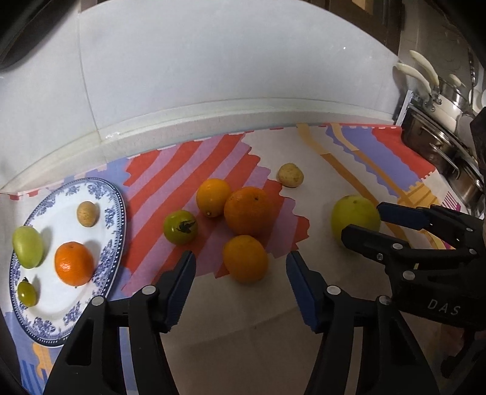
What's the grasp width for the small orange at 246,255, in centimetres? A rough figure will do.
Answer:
about 3 cm
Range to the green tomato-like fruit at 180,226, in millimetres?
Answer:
about 141 mm
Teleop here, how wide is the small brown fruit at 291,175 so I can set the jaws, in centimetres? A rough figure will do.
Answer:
about 3 cm
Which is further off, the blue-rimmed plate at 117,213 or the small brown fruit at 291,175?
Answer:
the small brown fruit
